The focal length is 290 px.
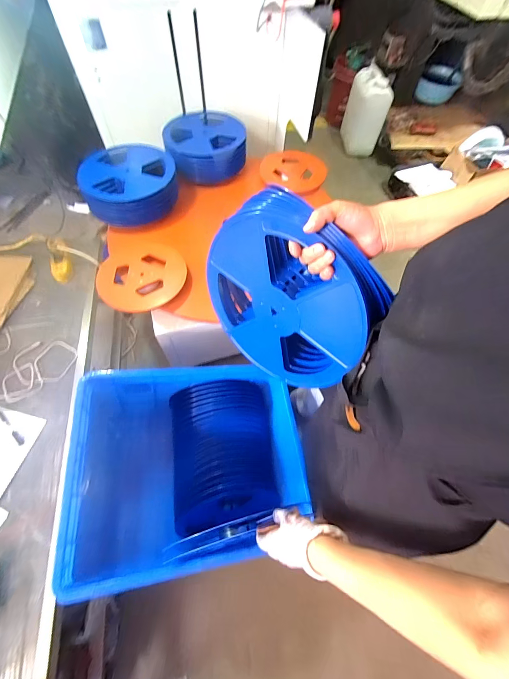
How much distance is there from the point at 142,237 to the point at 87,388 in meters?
0.557

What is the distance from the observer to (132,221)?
3.444 feet

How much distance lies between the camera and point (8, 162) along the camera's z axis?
6.055 ft

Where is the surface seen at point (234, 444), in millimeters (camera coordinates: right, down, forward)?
(-63, 326, 912)

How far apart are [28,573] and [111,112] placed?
158.7cm

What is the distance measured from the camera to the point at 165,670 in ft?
2.936

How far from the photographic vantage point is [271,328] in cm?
54.5

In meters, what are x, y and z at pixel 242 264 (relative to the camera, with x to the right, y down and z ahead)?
(-0.020, -0.127, 0.494)

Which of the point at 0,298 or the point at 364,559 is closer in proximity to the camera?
the point at 364,559

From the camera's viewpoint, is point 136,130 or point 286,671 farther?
point 136,130

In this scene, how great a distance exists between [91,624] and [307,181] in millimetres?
1683

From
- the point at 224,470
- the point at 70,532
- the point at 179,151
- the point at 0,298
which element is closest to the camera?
the point at 70,532

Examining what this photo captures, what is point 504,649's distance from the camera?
224 millimetres

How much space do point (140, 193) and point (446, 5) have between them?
2.189 metres

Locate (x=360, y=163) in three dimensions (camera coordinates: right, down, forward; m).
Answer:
(0.791, -1.313, 2.182)

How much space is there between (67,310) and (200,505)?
2.425ft

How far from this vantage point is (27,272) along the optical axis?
1035 millimetres

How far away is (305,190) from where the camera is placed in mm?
1207

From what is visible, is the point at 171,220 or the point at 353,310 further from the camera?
the point at 171,220

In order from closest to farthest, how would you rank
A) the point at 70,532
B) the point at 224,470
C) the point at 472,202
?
the point at 472,202
the point at 70,532
the point at 224,470

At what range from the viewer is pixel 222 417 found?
911 millimetres

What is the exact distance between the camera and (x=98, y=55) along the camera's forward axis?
109.2 centimetres

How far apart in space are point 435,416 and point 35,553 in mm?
866
